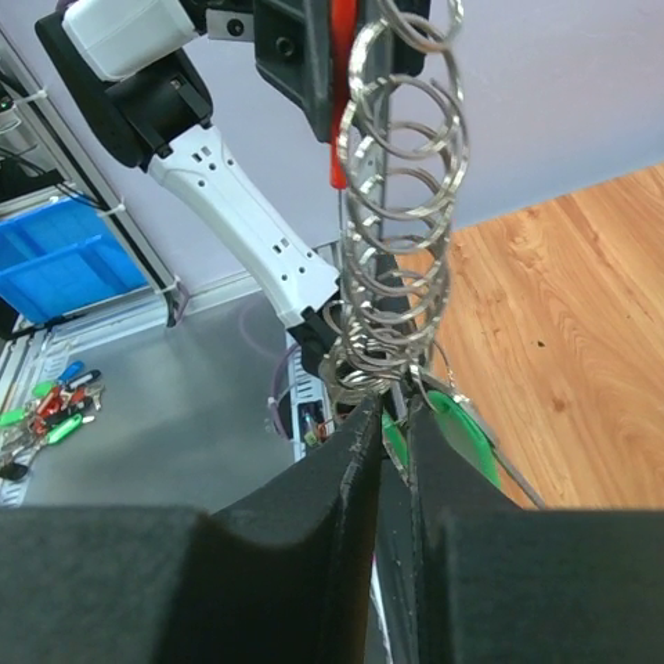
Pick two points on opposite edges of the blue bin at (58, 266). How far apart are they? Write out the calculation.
Real size ≈ 17.9 cm
Edge pixels: (34, 212), (70, 312)
Apparent size = sqrt((70 - 34)^2 + (312 - 212)^2) = 106 px
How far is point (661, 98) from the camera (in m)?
0.856
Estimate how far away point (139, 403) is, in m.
0.761
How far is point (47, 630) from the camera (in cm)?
3.0
